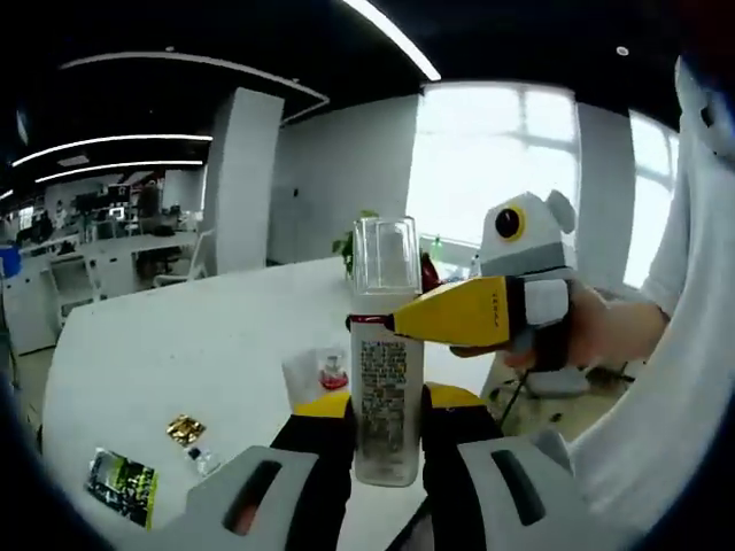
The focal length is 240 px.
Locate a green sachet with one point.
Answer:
(123,486)

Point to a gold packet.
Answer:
(185, 432)

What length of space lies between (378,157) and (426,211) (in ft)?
2.858

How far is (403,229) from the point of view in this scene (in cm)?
9.8

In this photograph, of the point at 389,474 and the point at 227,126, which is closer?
the point at 389,474

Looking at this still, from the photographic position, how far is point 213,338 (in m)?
0.558

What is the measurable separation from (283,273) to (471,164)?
203.8 centimetres

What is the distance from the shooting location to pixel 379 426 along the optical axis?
0.089 meters

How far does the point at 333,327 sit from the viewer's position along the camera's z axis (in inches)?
28.95

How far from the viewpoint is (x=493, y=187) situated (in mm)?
2059

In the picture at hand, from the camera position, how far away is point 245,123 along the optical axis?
2.207 meters

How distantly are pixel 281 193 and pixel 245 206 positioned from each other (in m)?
1.001

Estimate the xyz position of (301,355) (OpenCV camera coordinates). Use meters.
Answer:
(-0.086, 0.096, 0.275)

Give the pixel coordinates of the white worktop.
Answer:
[160, 357]

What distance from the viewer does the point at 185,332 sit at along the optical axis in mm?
547

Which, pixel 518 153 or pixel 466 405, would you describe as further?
pixel 518 153

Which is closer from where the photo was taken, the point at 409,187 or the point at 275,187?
the point at 409,187

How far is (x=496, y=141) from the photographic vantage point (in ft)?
6.277

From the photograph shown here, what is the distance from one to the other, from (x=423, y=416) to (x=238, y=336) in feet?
2.156

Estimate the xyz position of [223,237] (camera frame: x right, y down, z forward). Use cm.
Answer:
(-177.1, -46.0, 247.9)
